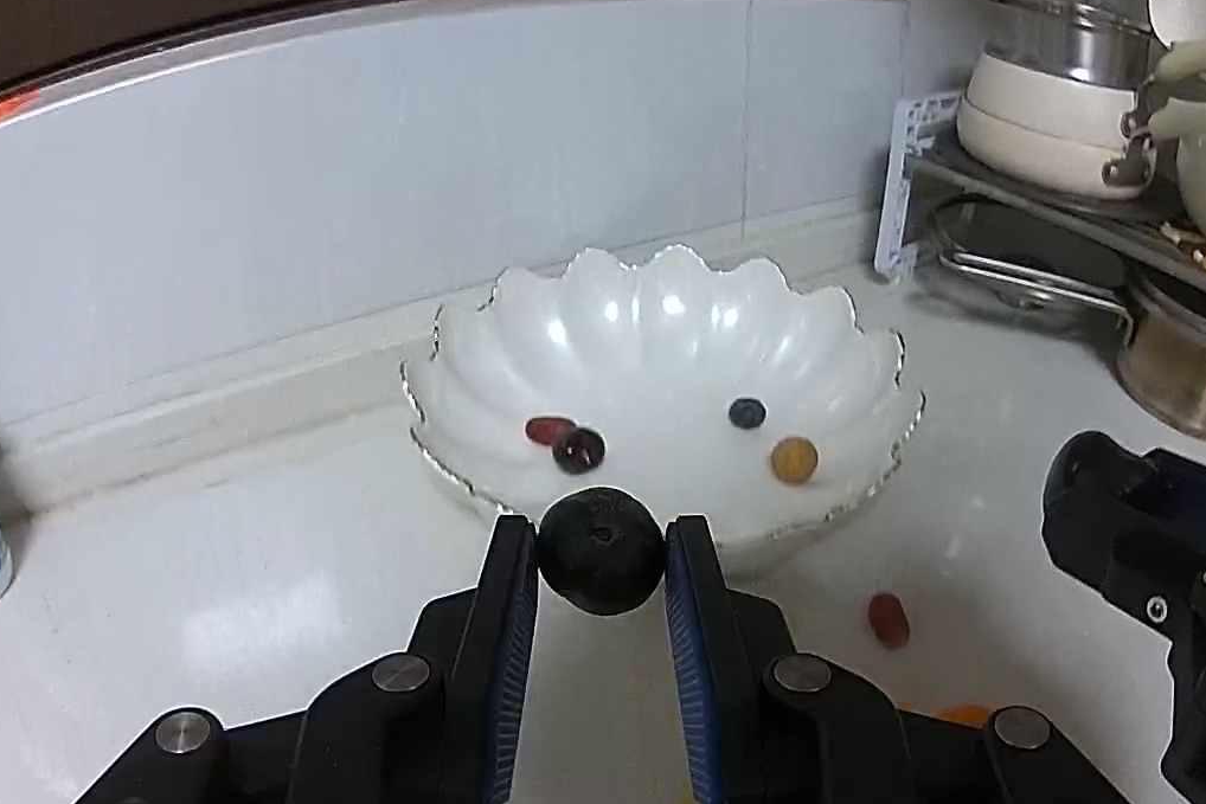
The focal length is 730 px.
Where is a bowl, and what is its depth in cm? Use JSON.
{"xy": [665, 304], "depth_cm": 51.3}
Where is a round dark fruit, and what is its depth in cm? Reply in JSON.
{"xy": [600, 550], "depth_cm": 11.8}
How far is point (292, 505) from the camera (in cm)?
40.3
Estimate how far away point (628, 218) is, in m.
0.536
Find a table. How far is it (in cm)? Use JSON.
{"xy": [136, 669], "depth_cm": 29.3}
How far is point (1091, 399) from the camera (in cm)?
46.4
